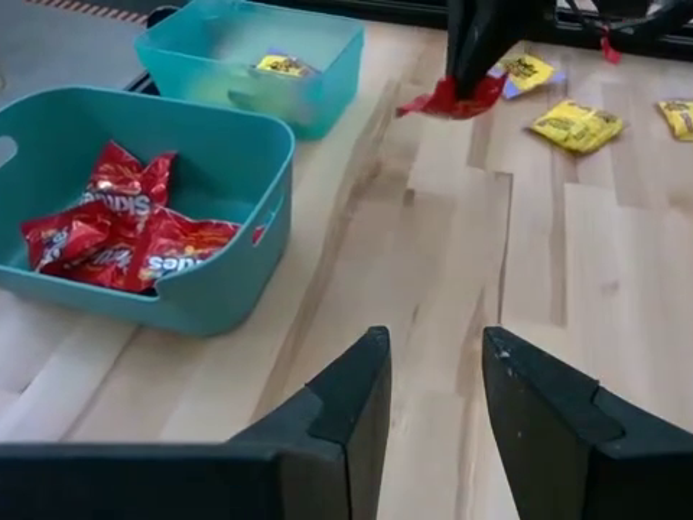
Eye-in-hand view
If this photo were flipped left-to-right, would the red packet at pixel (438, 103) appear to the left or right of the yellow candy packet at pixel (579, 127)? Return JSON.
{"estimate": "right"}
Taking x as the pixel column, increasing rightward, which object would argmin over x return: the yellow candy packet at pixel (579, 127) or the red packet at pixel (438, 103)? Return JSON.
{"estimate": "the red packet"}
